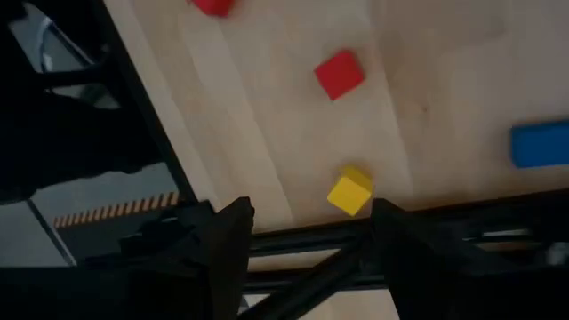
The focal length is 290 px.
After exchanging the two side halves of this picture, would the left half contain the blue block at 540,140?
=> Yes
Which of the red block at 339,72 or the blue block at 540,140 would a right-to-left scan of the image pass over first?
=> The blue block
